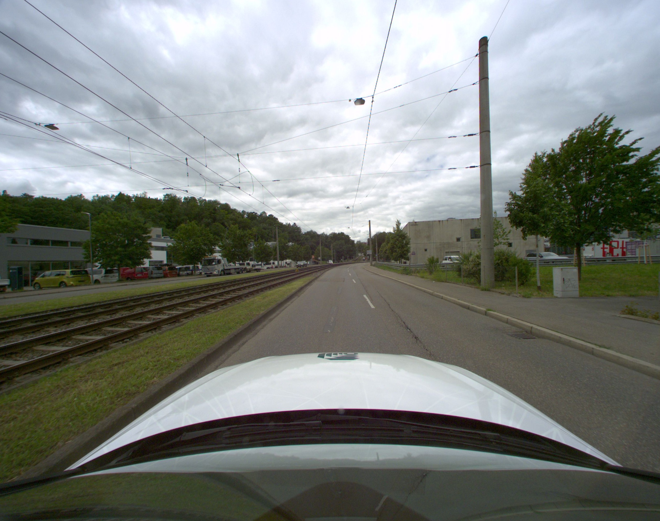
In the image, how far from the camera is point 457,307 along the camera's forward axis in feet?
26.2

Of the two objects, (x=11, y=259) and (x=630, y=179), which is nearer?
(x=630, y=179)

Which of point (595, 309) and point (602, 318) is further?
point (595, 309)

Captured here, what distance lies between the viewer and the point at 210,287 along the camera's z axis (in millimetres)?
16402

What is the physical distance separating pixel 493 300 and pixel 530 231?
393cm

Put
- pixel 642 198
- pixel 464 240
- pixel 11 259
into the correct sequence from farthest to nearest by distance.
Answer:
pixel 464 240 > pixel 11 259 > pixel 642 198

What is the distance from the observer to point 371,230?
200ft

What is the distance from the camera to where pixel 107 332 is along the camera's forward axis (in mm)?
5927

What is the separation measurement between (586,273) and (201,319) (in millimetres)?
22417

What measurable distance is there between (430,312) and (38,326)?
33.9ft

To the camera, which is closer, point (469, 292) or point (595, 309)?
point (595, 309)

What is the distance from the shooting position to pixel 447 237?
134 feet

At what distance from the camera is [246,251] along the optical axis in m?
48.2

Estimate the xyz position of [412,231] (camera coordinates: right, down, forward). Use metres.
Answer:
(13.09, -4.60, 41.70)

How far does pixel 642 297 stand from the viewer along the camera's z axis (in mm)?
8074

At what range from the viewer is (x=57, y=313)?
8.19m

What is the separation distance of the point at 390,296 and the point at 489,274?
5.62 meters

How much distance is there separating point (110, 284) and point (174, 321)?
24.3 meters

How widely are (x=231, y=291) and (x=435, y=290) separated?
10176 mm

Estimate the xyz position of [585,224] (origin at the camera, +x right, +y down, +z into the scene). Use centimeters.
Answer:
(1290, -177, 1268)

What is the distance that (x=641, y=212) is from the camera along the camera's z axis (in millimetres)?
11601

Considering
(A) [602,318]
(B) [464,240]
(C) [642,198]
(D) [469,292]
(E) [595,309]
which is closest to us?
(A) [602,318]

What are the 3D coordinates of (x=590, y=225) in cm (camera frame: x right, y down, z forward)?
(1365, -178, 1318)
